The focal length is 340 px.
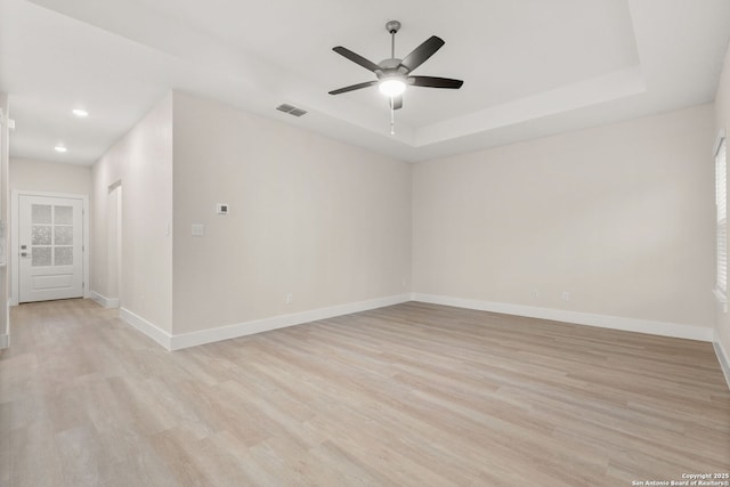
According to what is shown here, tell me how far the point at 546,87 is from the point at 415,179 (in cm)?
300

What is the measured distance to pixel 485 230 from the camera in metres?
5.88

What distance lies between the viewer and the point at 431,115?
519 cm

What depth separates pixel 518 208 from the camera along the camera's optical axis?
5.51 meters

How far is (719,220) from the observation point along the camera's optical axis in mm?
3518

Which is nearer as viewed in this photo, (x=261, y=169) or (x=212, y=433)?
(x=212, y=433)

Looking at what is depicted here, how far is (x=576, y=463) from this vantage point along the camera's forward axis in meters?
1.74

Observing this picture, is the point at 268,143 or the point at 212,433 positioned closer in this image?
the point at 212,433

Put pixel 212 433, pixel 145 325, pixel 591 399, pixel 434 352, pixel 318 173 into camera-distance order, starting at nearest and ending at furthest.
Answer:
pixel 212 433
pixel 591 399
pixel 434 352
pixel 145 325
pixel 318 173

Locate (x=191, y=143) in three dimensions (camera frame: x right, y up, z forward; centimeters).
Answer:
(-193, 111, 378)

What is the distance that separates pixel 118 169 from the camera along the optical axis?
5.52m

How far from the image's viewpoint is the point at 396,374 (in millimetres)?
2961

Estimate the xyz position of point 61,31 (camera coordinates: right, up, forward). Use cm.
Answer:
(-243, 170, 272)

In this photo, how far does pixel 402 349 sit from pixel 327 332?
112 centimetres

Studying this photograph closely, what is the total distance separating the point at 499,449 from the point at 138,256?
4.73 meters

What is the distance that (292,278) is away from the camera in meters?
4.76

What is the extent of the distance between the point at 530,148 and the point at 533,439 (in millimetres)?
4594

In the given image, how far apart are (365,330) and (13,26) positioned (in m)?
4.37

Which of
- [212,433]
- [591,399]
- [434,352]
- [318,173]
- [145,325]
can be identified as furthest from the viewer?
[318,173]

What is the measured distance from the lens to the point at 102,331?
4.37 m

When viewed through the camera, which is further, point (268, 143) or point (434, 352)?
point (268, 143)

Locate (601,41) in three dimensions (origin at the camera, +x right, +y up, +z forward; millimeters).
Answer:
(2262, 1929, 3254)

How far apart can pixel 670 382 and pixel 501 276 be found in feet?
9.74
